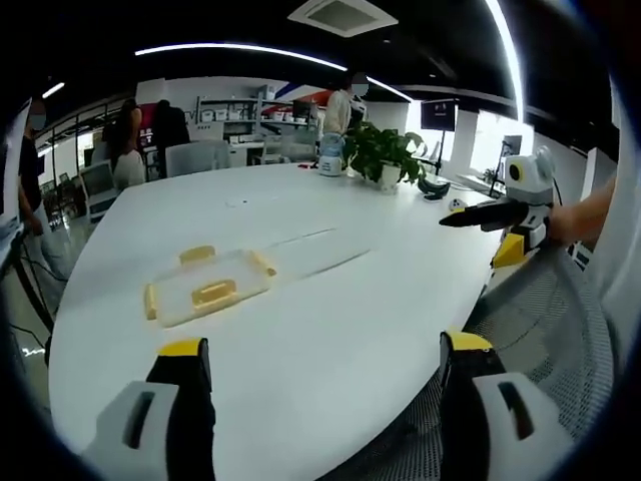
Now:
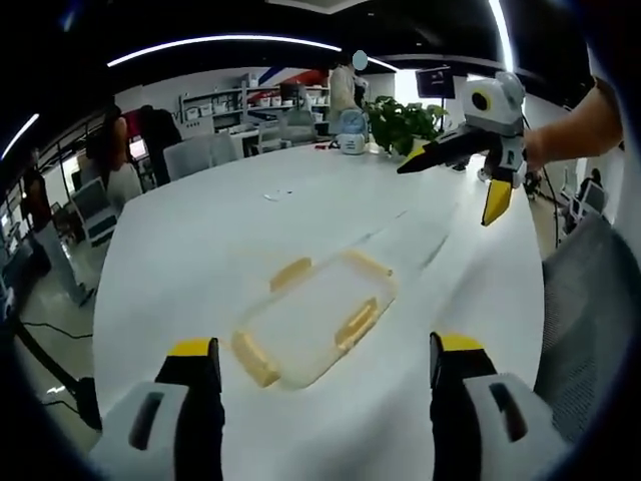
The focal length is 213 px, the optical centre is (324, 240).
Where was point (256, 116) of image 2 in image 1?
[269, 129]
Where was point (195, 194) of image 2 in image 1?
[178, 192]
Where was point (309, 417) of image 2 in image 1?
[160, 347]
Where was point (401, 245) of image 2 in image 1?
[303, 253]
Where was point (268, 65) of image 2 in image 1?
[285, 80]
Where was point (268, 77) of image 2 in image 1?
[286, 92]
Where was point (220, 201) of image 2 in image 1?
[192, 201]
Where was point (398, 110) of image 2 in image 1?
[372, 136]
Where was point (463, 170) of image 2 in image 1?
[436, 200]
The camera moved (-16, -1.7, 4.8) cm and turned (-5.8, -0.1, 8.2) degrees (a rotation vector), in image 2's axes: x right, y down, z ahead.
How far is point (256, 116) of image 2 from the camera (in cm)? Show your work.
Same point in image 1: (269, 129)
Lens distortion: too large to triangulate
Depth by eye ≈ 411.9 cm
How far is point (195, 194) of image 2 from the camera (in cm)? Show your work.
Same point in image 1: (178, 192)
Lens distortion: too large to triangulate
Depth by eye ≈ 58.5 cm
